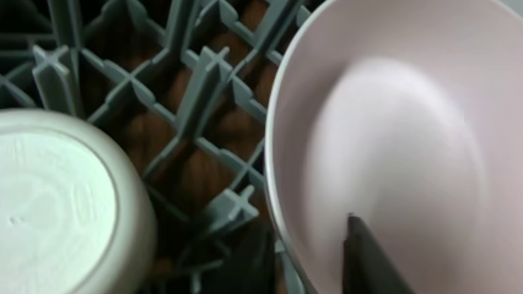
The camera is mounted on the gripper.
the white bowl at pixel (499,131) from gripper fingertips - 9.2 cm
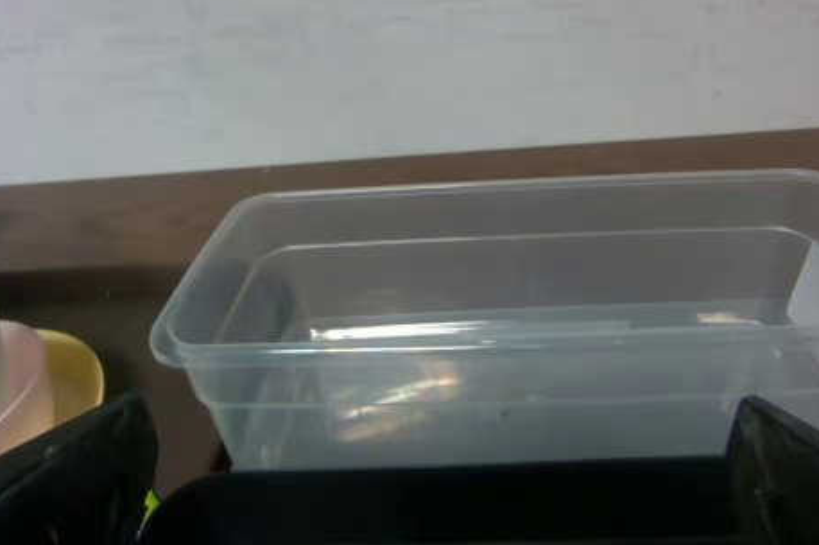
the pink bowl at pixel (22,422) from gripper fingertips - 26.9 cm
